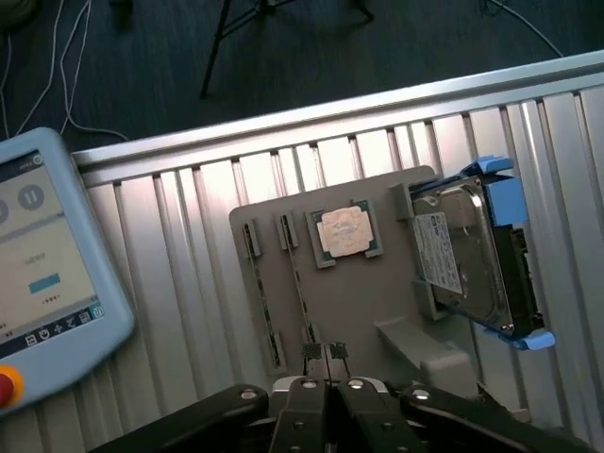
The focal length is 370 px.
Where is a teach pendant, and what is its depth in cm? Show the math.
Pixel: (48, 274)
Edges: (67, 152), (67, 385)
Size in the image = 385 - 152 = 233 px
Actual size ≈ 21.0 cm
Distance from the camera = focal length × actual size / size in the image = 370 × 21.0 / 233 = 33.3 cm
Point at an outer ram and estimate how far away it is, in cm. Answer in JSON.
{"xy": [261, 293], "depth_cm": 36.1}
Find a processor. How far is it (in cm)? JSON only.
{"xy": [347, 232], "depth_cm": 35.1}
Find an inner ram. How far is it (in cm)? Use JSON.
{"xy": [297, 283], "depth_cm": 35.6}
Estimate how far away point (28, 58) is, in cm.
120.2
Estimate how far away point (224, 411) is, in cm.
9.0
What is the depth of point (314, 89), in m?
1.195
